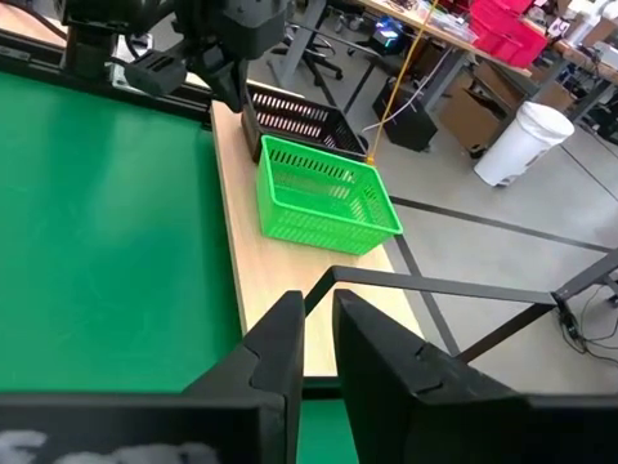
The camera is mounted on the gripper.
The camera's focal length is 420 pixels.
Question: Which sits closer to the camera, the surface at (538, 277) or the surface at (429, 89), in this frame?
Answer: The surface at (538, 277).

Question: Does the surface at (484, 312) fall at a range of less than 0.9 meters from the camera? Write 1 for yes and 0 for no.
Answer: 0

Question: What is the true 3D distance from the surface at (429, 89) to the surface at (538, 277)?
Answer: ~1.54 meters.

Question: The surface at (312, 44) — depth?
Answer: ~3.27 meters.

Question: quick q: the surface at (608, 137) under 3 meters from the cam? Write 1 for yes and 0 for no.
Answer: 0

Question: Is the surface at (451, 178) more than 5 meters from where the picture was taken? Write 1 for yes and 0 for no.
Answer: 0

